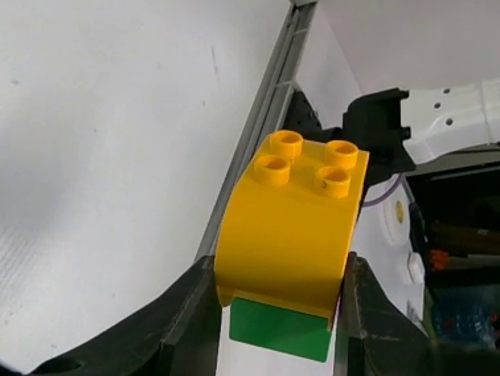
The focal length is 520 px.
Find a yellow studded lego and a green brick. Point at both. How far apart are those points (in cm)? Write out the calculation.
Yellow studded lego: at (291, 212), depth: about 12.7 cm
Green brick: at (277, 329), depth: about 13.9 cm
Offset across the image: about 3.1 cm
Depth offset = 13.9 - 12.7 = 1.2 cm
Distance = sqrt(offset across the image^2 + depth offset^2) = sqrt(3.1^2 + 1.2^2) = 3.3 cm
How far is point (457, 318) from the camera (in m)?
4.213
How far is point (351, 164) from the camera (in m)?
0.138
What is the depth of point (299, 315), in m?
0.134
